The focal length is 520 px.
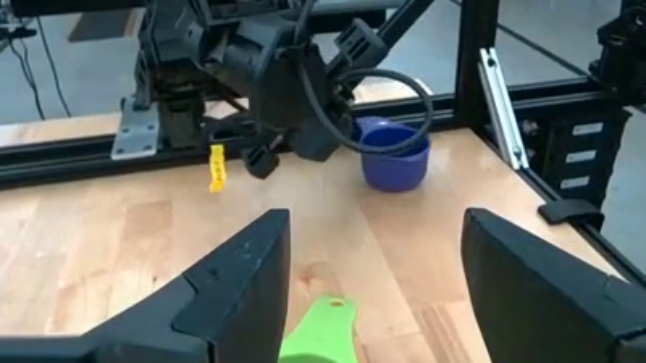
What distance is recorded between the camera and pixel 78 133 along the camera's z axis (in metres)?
0.673

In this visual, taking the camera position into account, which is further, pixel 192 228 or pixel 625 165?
pixel 625 165

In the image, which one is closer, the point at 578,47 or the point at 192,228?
the point at 192,228

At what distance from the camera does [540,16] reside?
3891 mm

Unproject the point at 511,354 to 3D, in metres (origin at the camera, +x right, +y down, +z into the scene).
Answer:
(0.031, 0.028, 0.086)

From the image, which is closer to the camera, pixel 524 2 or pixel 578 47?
pixel 578 47

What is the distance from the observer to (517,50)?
128.46 inches

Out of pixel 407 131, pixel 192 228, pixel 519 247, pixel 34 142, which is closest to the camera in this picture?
pixel 519 247

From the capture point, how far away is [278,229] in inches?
3.77

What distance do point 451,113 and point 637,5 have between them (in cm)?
27.7

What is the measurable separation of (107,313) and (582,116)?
24.50 inches

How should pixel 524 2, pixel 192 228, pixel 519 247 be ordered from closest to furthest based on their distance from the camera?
pixel 519 247
pixel 192 228
pixel 524 2

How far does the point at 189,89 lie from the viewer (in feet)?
1.942

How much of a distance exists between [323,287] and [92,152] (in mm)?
352

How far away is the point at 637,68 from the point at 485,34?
9.86 inches

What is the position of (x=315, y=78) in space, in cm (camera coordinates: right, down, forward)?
(-0.6, -8.0, 40.2)

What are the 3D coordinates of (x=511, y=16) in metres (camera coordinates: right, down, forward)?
(1.447, -1.268, 3.924)

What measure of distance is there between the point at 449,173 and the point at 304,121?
24.0 cm

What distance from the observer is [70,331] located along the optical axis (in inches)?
16.14

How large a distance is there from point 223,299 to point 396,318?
0.360m

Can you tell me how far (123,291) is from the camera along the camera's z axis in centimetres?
44.6

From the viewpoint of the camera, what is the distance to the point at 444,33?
361.9cm

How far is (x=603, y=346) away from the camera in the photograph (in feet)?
0.201
